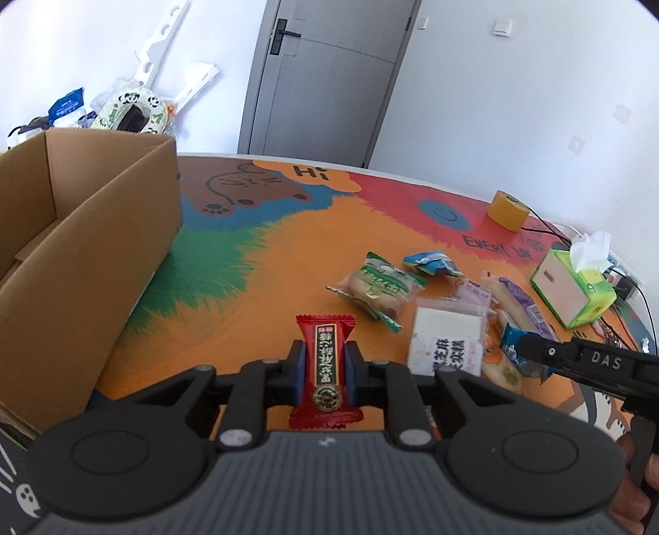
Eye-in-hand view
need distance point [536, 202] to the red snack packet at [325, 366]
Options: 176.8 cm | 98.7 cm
98.7 cm
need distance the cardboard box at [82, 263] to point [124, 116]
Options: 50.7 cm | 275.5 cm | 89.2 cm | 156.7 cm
156.7 cm
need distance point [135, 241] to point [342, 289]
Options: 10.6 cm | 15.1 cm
15.1 cm
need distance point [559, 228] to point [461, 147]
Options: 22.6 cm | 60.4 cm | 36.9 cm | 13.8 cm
60.4 cm
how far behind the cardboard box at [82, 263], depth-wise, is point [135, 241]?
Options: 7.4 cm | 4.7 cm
4.7 cm
